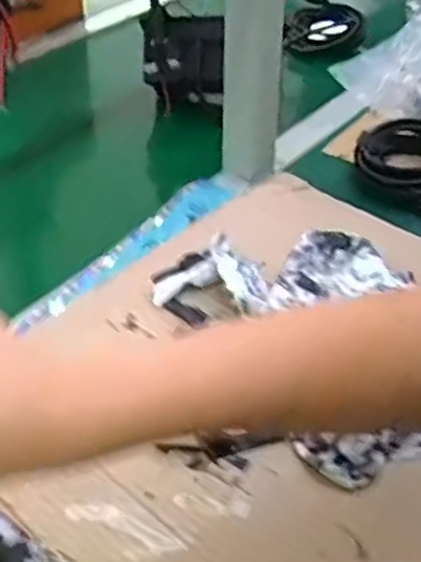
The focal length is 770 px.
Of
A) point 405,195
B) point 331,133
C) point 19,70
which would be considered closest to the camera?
point 405,195

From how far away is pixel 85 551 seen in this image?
0.476 m

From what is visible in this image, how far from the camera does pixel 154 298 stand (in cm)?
64.1

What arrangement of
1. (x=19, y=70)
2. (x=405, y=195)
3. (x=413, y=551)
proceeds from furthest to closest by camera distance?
(x=19, y=70) → (x=405, y=195) → (x=413, y=551)

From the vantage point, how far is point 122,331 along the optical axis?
61.9 centimetres

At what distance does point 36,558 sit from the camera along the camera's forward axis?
1.560 feet

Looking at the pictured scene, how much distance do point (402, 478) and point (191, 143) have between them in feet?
1.806

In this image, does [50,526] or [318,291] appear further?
[318,291]

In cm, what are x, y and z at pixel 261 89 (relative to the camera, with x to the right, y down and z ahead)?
(4.8, -18.3, 71.5)

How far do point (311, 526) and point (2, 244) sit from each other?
2.511 feet

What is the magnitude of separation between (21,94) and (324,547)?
0.815 meters

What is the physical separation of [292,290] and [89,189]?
60.0 centimetres

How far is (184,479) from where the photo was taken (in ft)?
1.678

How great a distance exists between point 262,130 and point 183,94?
0.219 metres

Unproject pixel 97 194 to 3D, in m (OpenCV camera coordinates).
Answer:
(-0.166, -0.129, 1.125)

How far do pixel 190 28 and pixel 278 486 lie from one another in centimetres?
56.5

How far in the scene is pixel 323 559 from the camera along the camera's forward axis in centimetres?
47.4

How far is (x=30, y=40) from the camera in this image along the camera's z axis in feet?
3.625

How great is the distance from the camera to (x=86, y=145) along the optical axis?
1.111 metres

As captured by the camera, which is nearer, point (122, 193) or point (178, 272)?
point (178, 272)

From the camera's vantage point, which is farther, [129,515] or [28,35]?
[28,35]

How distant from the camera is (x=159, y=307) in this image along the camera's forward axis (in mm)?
635

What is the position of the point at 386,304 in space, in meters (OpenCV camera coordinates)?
(0.091, 0.011, 0.398)
